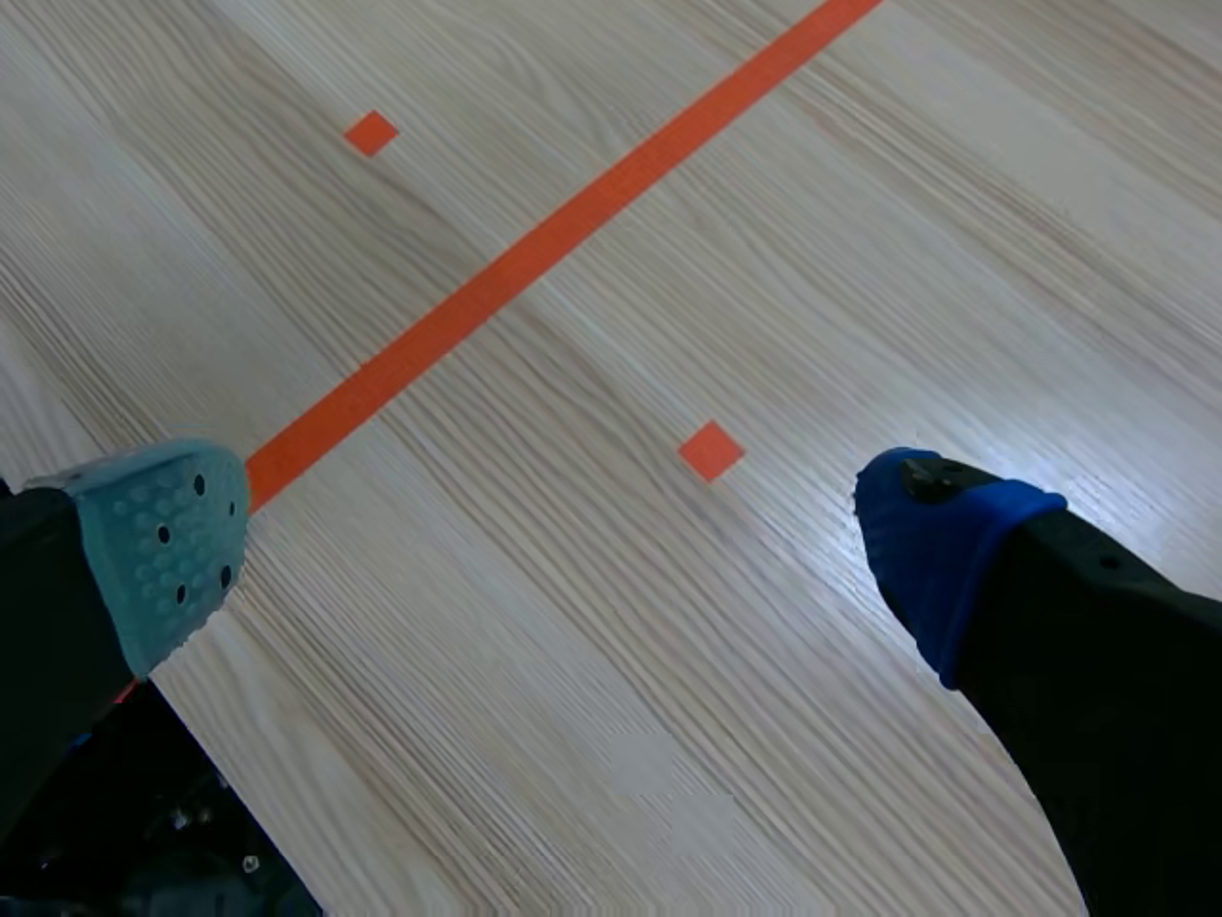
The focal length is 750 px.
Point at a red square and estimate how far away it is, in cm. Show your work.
Position in the image: (711, 449)
Opposite edges: (694, 469), (728, 435)
Span in the image = √((728 - 694)² + (469 - 435)²) = 48 px
Real span ≈ 1.9 cm
Depth = focal length × real span / span in the image = 750 × 1.9 / 48 = 29.7 cm
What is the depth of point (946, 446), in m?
0.298
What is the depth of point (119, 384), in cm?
30.5
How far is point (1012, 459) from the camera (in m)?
0.297
